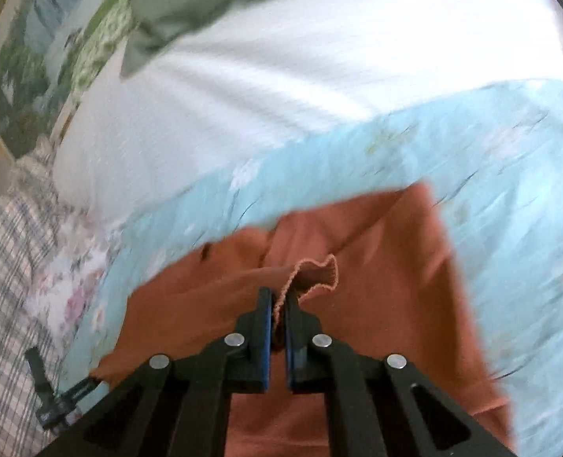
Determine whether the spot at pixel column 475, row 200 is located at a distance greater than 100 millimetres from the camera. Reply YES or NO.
YES
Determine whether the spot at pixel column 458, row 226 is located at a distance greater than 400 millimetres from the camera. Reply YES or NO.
NO
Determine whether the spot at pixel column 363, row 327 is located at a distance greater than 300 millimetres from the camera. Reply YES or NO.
NO
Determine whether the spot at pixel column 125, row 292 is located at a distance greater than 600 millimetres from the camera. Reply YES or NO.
NO
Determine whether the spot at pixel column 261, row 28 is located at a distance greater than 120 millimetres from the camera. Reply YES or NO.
YES
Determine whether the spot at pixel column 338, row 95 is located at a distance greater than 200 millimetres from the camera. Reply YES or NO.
YES
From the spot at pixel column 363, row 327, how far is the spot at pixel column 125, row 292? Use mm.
roughly 460 millimetres
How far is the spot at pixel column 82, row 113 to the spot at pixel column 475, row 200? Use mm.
roughly 710 millimetres
